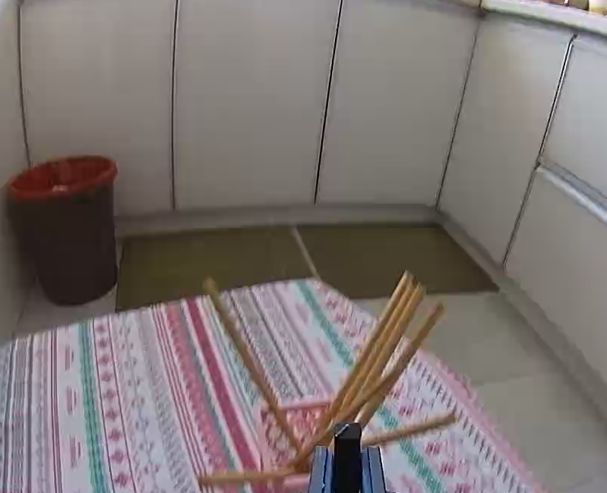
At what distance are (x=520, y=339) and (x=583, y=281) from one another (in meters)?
0.244

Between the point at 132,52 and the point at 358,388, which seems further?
the point at 132,52

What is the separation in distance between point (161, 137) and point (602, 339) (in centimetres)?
114.9

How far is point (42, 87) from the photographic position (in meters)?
1.016

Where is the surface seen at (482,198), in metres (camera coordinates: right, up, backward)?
(0.489, 0.148, -1.241)

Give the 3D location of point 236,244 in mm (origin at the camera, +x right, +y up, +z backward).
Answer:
(-187, 8, -1315)

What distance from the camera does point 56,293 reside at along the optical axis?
102.0cm

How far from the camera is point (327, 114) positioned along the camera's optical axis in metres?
1.256

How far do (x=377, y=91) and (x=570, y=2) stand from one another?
85.2 centimetres

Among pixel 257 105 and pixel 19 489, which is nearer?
pixel 19 489

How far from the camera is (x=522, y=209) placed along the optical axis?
3.518 ft

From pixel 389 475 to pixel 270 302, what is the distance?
29.3 centimetres

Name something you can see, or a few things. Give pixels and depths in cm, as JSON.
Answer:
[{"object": "striped tablecloth", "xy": [85, 429], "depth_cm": 43.5}, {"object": "bamboo chopsticks", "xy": [385, 346], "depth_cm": 34.4}]

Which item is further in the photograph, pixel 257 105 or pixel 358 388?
pixel 257 105

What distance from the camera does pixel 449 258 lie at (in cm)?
134.8

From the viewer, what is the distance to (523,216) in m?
1.071

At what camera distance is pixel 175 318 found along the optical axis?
0.590 meters

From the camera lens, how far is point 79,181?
108.6 cm
